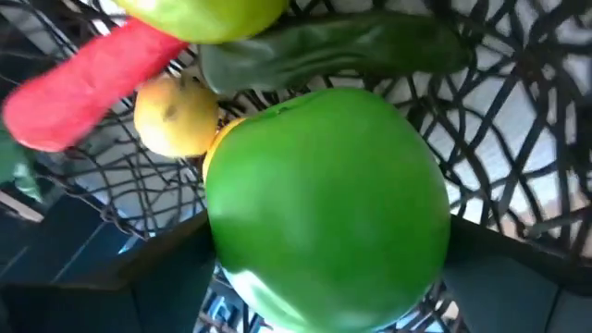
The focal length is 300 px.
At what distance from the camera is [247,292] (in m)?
0.08

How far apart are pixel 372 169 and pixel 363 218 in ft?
0.04

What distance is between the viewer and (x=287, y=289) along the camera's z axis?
75mm

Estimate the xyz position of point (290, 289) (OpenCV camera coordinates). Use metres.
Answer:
(-0.002, 0.030, 0.075)

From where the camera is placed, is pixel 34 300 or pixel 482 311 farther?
pixel 482 311

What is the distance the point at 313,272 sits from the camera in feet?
0.24

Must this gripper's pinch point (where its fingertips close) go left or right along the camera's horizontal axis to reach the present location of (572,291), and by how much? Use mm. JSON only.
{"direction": "right", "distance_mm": 41}

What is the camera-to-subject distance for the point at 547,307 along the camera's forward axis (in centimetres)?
6.0

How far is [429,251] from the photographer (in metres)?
0.08

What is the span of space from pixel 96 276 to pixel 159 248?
0.57 inches

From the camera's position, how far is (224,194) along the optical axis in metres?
0.08

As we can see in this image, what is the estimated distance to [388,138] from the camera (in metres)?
0.08

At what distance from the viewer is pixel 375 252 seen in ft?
0.25

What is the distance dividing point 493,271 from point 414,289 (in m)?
0.02

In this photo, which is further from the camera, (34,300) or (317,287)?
(317,287)

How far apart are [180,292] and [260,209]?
2.9 cm

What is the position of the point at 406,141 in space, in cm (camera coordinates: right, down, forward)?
(2.9, -0.8, 8.0)

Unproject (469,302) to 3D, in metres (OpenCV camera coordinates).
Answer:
(0.048, 0.037, 0.083)

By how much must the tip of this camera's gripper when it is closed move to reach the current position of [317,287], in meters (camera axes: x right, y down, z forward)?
(-0.005, 0.010, -0.035)

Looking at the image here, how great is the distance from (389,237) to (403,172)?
17 mm

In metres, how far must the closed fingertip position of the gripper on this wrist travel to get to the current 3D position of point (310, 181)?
0.04

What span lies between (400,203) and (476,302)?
3.5cm

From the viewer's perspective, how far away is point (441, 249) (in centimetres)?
8.3

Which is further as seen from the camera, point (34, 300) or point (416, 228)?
point (416, 228)
